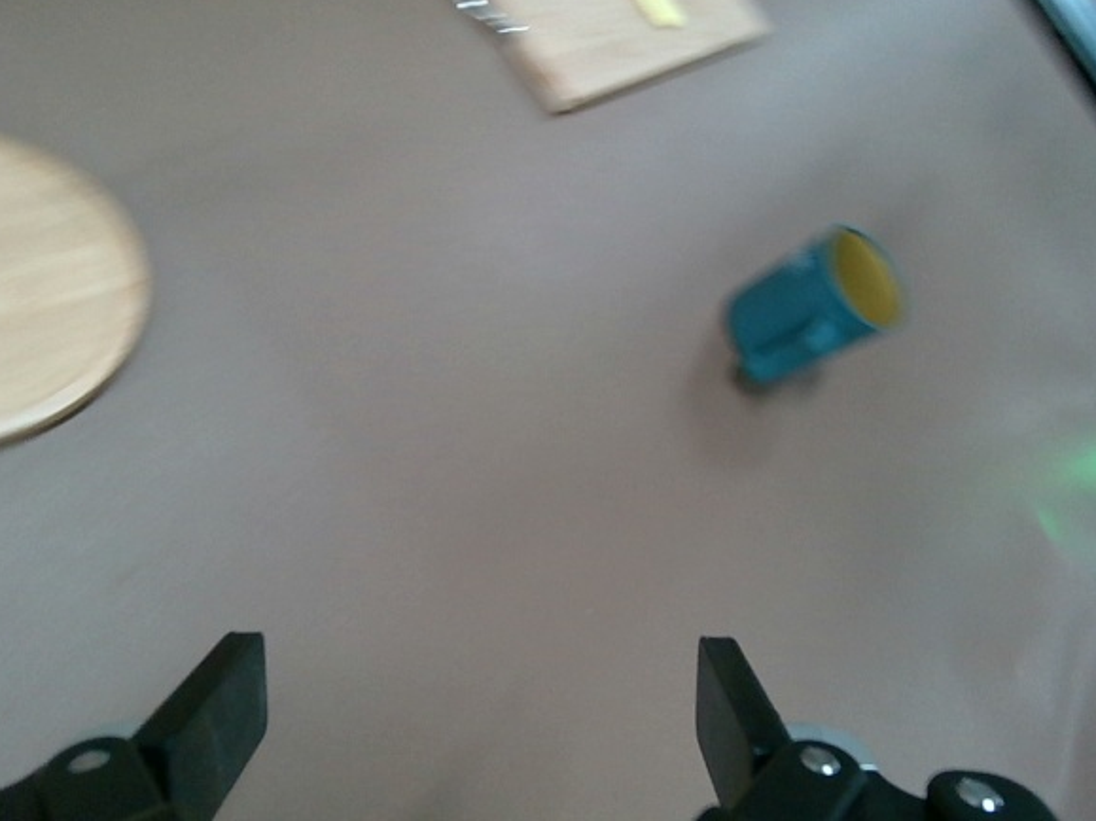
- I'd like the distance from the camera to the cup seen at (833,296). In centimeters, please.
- 46.9 cm.
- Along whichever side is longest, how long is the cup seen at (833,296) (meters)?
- Roughly 0.121 m at its longest.
